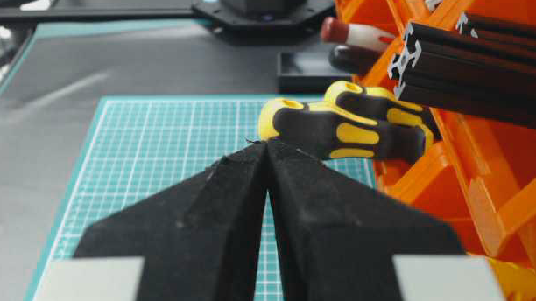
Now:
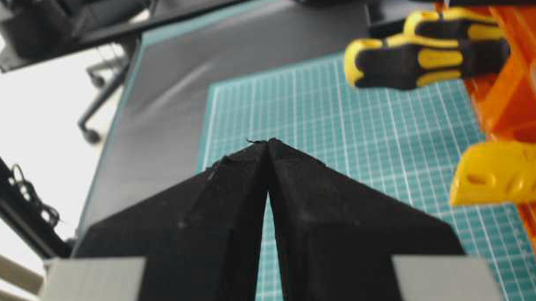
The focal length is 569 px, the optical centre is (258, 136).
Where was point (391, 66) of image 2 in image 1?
[308, 132]
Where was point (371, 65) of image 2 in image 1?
[289, 126]
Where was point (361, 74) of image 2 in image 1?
[276, 133]
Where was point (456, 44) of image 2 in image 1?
[375, 123]
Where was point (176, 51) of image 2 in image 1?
[72, 51]
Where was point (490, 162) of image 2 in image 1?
hidden
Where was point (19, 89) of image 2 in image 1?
out of view
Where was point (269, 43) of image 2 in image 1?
[173, 67]
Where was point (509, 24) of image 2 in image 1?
[448, 128]
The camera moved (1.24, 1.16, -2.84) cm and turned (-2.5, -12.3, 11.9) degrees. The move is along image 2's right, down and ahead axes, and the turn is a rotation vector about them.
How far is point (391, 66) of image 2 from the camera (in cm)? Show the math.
Same point in image 1: (308, 132)
Lens distortion: small
Corrected for the turn = (308, 132) rotated by (2.5, 12.3, -11.9) degrees = (430, 83)
Parallax in x = 430 - 391 = 39 px
Pixels from centre = 430 - 258 = 172 px
Depth = (focal length * move right - pixels from centre * move ahead) / parallax = (569 * 1.24 - 172 * (-2.84)) / 39 = (705.56 - (-488.48)) / 39 = 1194.04 / 39 = 30.6 cm
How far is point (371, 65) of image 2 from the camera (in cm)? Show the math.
Same point in image 1: (289, 126)
Lens distortion: small
Corrected for the turn = (289, 126) rotated by (2.5, 12.3, -11.9) degrees = (409, 81)
Parallax in x = 409 - 371 = 38 px
Pixels from centre = 409 - 258 = 151 px
Depth = (focal length * move right - pixels from centre * move ahead) / parallax = (569 * 1.24 - 151 * (-2.84)) / 38 = (705.56 - (-428.84)) / 38 = 1134.4 / 38 = 29.9 cm
